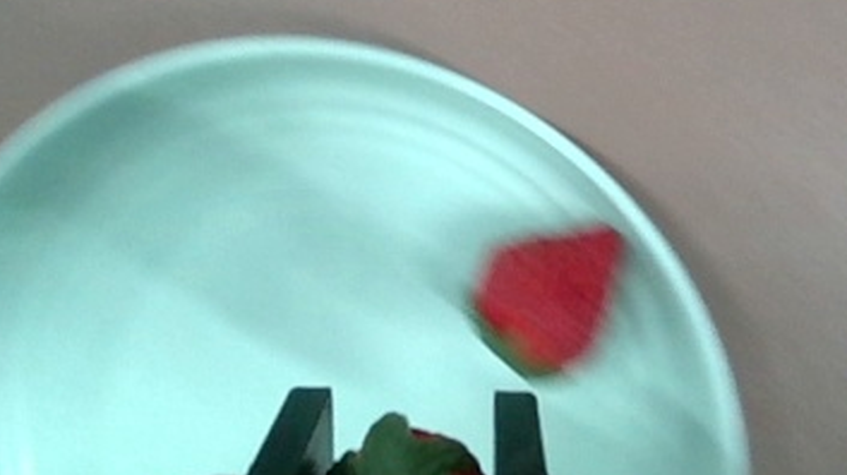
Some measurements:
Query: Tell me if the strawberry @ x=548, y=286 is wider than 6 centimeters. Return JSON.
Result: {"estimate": false}
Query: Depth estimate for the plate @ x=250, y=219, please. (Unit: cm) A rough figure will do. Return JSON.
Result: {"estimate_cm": 23}
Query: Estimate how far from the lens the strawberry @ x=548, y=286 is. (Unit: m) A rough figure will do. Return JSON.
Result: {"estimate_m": 0.20}
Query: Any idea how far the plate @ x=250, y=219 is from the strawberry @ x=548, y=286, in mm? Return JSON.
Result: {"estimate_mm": 77}
